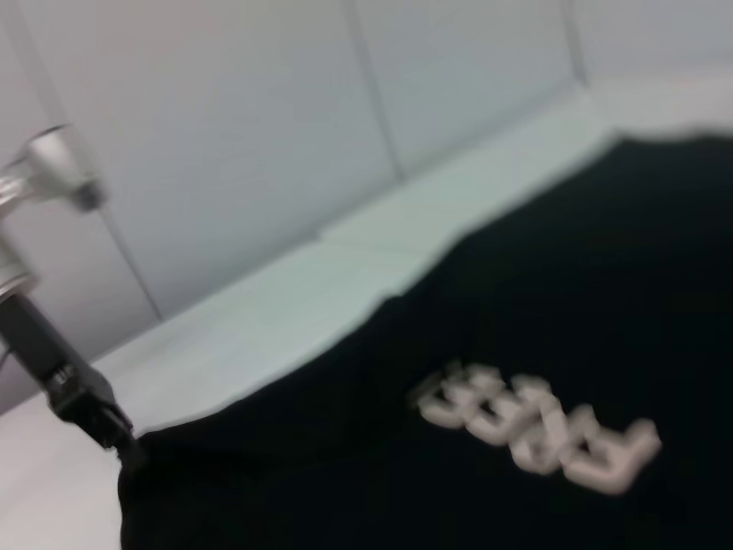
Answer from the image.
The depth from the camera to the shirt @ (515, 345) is 48.3 cm.
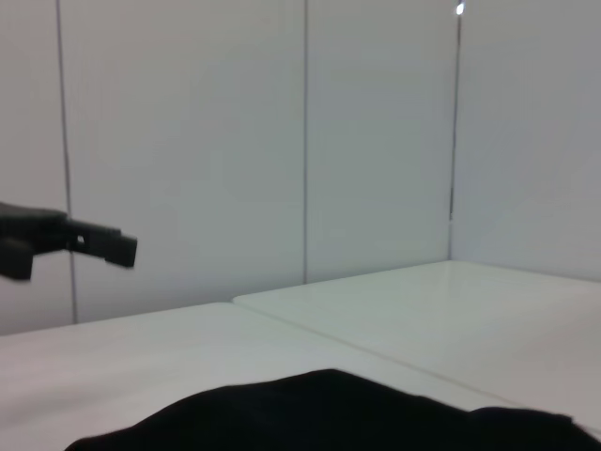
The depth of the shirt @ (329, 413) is 47.7 cm.
